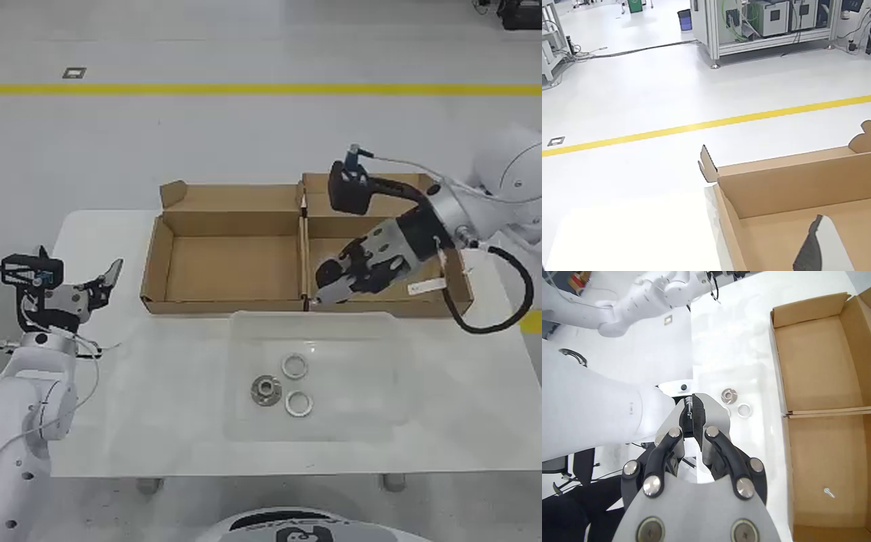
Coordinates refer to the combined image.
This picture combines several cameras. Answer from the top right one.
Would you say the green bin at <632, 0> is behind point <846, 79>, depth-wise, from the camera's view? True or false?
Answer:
True.
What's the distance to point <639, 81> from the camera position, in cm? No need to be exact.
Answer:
308 cm.
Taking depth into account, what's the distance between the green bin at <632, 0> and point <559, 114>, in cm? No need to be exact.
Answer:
448 cm.
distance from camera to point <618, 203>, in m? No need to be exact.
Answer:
0.46 m.
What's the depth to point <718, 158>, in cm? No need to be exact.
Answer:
180 cm.
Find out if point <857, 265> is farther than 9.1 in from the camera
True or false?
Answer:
True.
